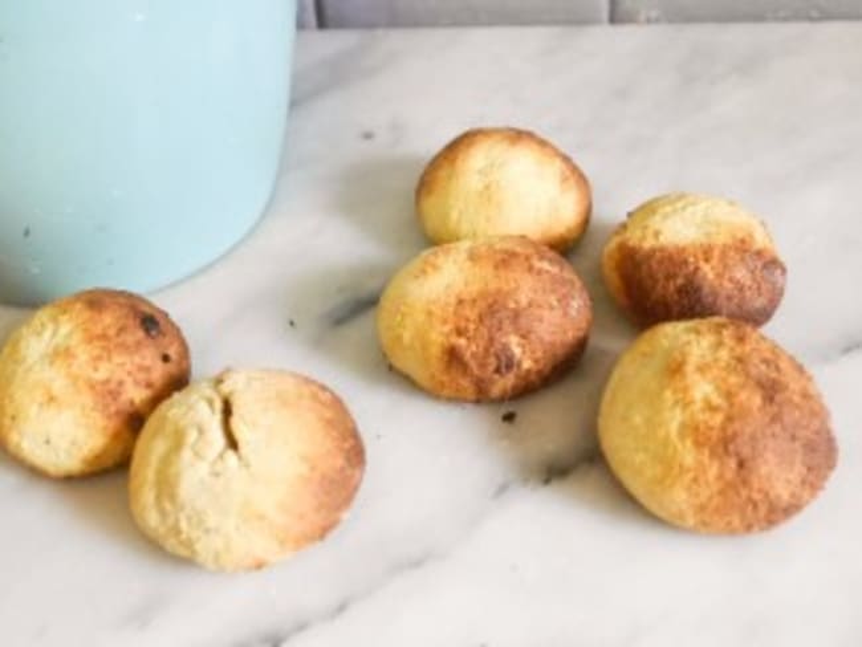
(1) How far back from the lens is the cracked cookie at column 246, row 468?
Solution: Around 41.4 cm
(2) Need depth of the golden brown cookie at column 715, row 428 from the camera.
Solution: Around 41.2 cm
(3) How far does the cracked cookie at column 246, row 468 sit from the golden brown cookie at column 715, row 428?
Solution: Around 9.1 cm
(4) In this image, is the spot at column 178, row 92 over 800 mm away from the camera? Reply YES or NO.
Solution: NO
